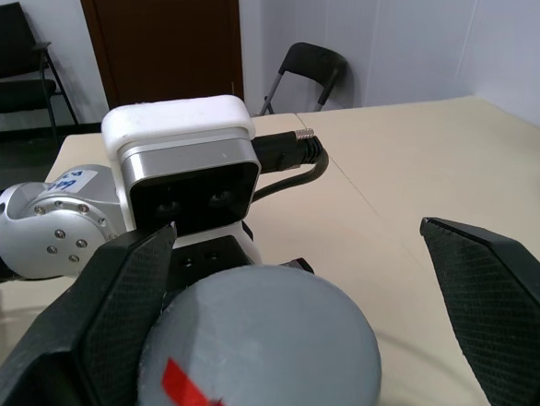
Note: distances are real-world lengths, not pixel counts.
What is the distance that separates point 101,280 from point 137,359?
0.057 ft

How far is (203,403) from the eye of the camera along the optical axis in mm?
66

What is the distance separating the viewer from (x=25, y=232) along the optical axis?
0.645 feet

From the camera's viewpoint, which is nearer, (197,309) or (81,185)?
(197,309)

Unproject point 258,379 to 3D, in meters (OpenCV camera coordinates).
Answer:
(-0.002, 0.033, 0.068)

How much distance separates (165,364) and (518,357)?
0.217ft

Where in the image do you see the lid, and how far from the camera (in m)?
[260, 339], 0.075 m

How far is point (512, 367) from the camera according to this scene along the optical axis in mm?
66

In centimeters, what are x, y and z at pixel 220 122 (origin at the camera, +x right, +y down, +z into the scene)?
(-1.6, -2.6, 11.8)

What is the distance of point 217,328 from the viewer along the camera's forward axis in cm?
7.7

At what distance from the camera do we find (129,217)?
12.0 cm

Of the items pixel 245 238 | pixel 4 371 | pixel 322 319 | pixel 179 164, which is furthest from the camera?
pixel 245 238

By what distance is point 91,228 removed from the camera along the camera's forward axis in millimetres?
196

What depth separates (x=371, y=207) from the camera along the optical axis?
0.450 m

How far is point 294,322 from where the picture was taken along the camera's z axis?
0.078 m

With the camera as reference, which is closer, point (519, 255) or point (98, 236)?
point (519, 255)

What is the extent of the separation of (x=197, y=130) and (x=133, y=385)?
74mm

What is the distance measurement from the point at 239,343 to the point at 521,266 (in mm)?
57
